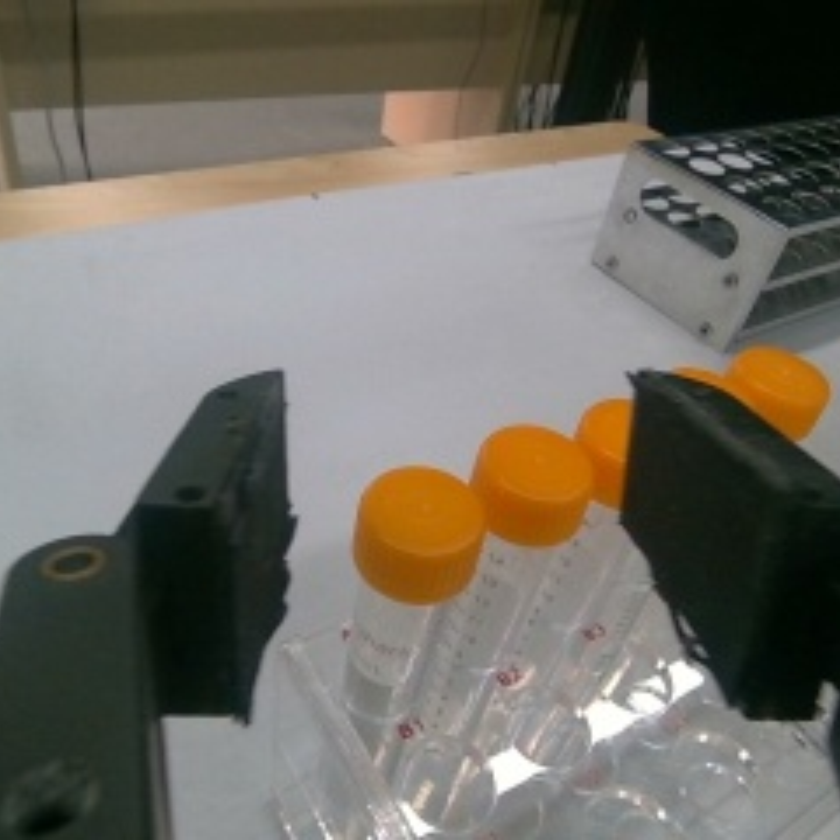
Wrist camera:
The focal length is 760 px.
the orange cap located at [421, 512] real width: 0.019 meters.
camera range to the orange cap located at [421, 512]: 0.121 meters.
